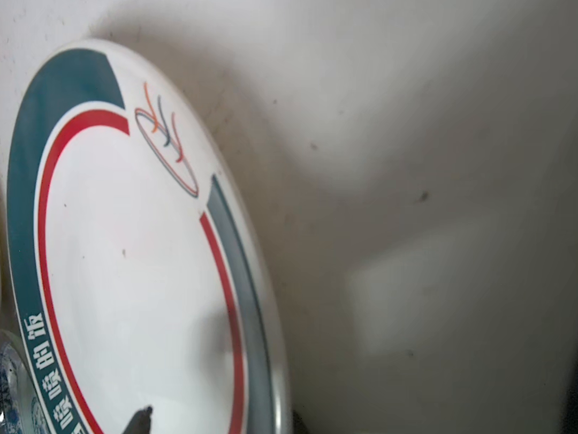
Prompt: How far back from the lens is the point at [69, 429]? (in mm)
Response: About 159 mm.

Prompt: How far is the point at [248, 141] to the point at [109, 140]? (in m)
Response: About 0.054 m.

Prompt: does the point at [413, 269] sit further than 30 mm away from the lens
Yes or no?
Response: Yes.

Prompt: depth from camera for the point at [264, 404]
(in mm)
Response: About 79 mm.

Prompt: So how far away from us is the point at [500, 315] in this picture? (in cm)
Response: About 6.9 cm.

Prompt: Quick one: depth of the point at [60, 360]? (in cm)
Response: About 16.6 cm.

